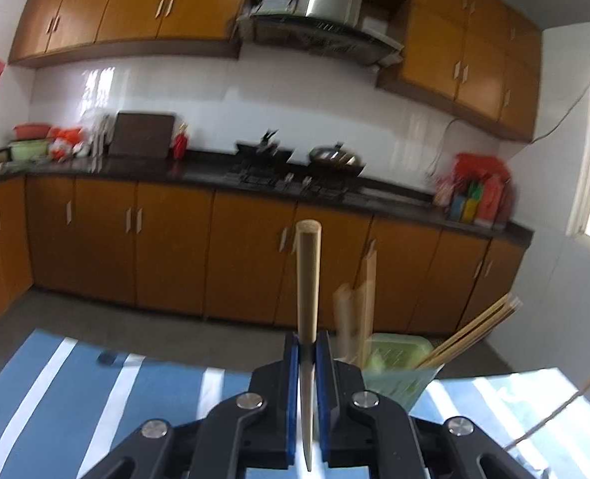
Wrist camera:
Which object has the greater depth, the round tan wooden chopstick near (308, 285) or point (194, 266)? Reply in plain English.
Of the round tan wooden chopstick near (308, 285) and point (194, 266), the one with the larger depth is point (194, 266).
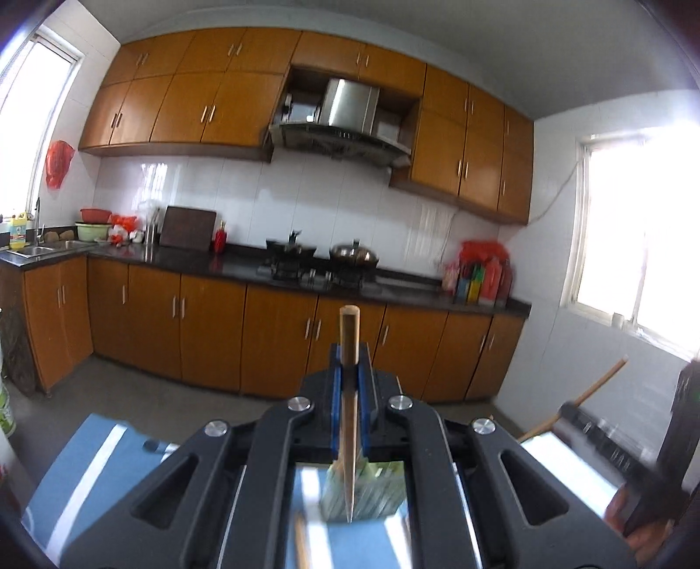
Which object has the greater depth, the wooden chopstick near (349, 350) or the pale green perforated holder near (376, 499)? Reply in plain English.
Of the wooden chopstick near (349, 350) and the pale green perforated holder near (376, 499), the one with the larger depth is the pale green perforated holder.
